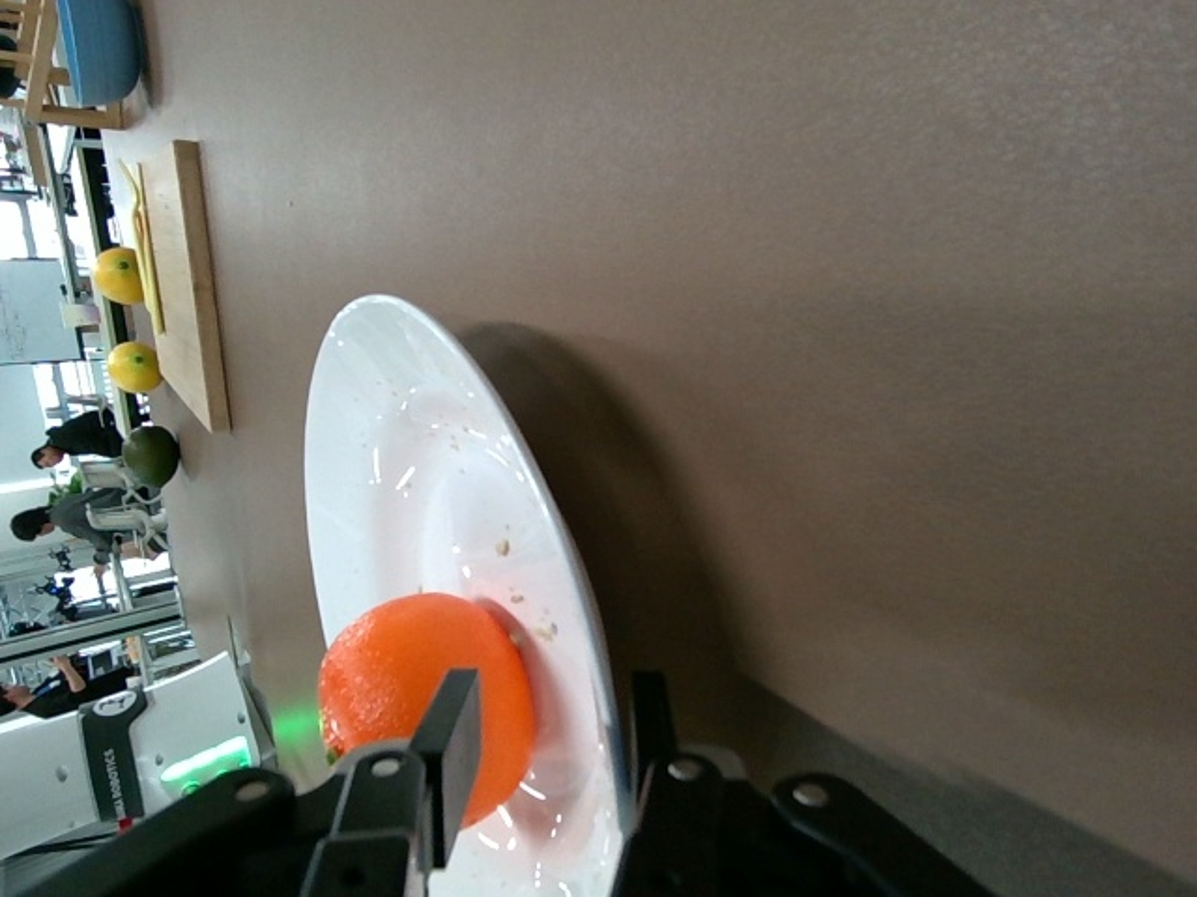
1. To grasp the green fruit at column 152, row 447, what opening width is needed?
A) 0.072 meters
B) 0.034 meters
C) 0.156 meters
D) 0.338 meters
A)
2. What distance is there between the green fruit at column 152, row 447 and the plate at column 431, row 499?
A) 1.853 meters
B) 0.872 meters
B)
